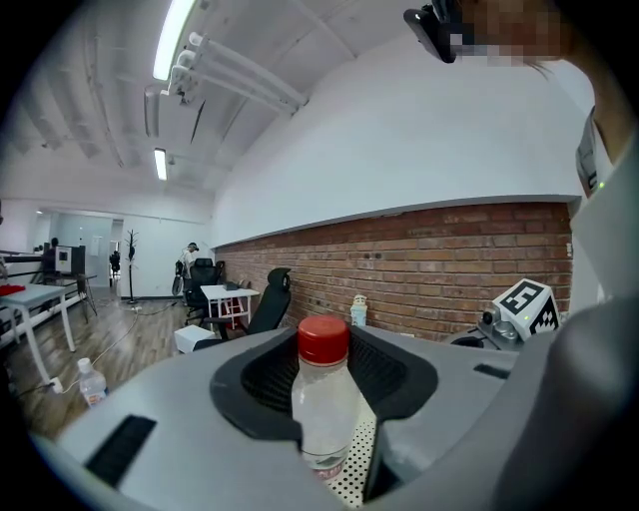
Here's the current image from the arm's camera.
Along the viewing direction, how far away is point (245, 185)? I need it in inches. 80.3 inches
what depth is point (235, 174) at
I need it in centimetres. 253.2 centimetres
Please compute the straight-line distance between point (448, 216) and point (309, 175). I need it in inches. 38.0 inches
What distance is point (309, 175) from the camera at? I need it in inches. 42.7 inches
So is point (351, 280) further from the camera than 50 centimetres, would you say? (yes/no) Yes
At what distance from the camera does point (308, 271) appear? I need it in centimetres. 122.6 centimetres
